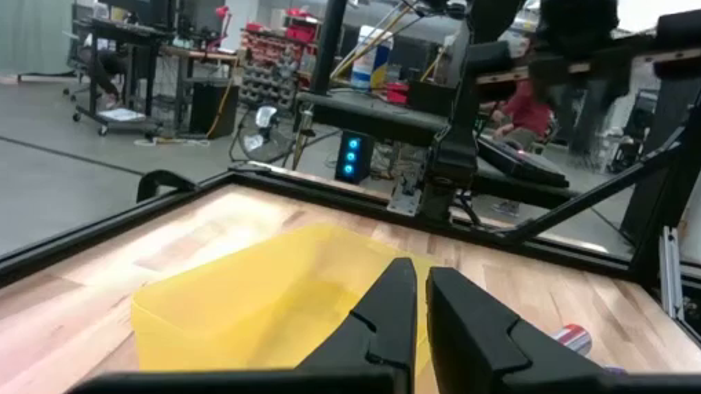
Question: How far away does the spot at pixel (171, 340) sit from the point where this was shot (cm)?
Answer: around 29.0 centimeters

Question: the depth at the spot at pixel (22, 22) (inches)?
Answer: around 175.9 inches

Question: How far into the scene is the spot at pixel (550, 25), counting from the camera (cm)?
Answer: around 35.1 centimeters

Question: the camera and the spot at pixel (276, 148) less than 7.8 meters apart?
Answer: yes

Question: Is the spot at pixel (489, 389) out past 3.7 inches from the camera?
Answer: no

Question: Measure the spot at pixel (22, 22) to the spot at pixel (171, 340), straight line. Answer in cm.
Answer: around 542.1 centimeters

